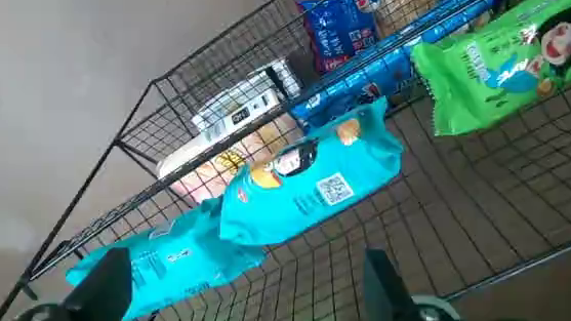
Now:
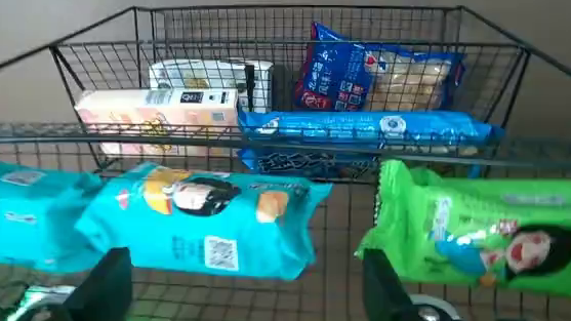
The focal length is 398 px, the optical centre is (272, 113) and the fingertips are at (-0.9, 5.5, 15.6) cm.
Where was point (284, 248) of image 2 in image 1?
[376, 152]
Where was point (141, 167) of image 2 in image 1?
[240, 169]
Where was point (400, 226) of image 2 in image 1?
[453, 89]
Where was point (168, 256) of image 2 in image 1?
[299, 217]
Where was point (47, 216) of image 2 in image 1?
[197, 243]
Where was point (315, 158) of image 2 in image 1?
[363, 97]
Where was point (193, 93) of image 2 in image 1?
[239, 112]
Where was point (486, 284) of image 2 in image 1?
[546, 90]
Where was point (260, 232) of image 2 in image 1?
[352, 152]
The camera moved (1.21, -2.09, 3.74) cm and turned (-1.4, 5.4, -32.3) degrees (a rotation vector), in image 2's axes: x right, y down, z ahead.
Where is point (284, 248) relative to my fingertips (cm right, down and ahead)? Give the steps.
Match in image 1: (376, 152)
Lens distortion: small
Without the rotation = (376, 152) rotated by (1.4, -5.4, 32.3) degrees = (305, 180)
Disparity in y = 180 - 248 = -68 px
Pixels from centre = 180 - 113 = 67 px
Depth = (focal length * move down - pixels from centre * move ahead) / disparity = (398 * (-2.09) - 67 * 3.74) / (-68) = (-831.82 - 250.58) / (-68) = -1082.4 / (-68) = 15.9 cm
Right of the camera = (x - centre x) * depth / focal length = (284 - 272) * 15.9 / 398 = 0.5 cm
Down from the camera = (y - centre y) * depth / focal length = (248 - 113) * 15.9 / 398 = 5.4 cm
Offset = (right, down, depth) - fingertips = (0.5, 5.4, 15.9) - (-0.9, 5.5, 15.6) = (1.4, -0.1, 0.3) cm
Would closing now pinch that exact spot? yes
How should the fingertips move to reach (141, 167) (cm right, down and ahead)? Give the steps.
Match in image 1: (240, 169)
Lens distortion: small
Without the rotation = (240, 169) rotated by (1.4, -5.4, 32.3) degrees = (181, 124)
Disparity in y = 124 - 167 = -43 px
Pixels from centre = 124 - 113 = 11 px
Depth = (focal length * move down - pixels from centre * move ahead) / disparity = (398 * (-2.09) - 11 * 3.74) / (-43) = (-831.82 - 41.14) / (-43) = -872.96 / (-43) = 20.3 cm
Right of the camera = (x - centre x) * depth / focal length = (141 - 272) * 20.3 / 398 = -6.7 cm
Down from the camera = (y - centre y) * depth / focal length = (167 - 113) * 20.3 / 398 = 2.8 cm
Offset = (right, down, depth) - fingertips = (-6.7, 2.8, 20.3) - (-0.9, 5.5, 15.6) = (-5.8, -2.7, 4.7) cm
Would closing now pinch that exact spot? no
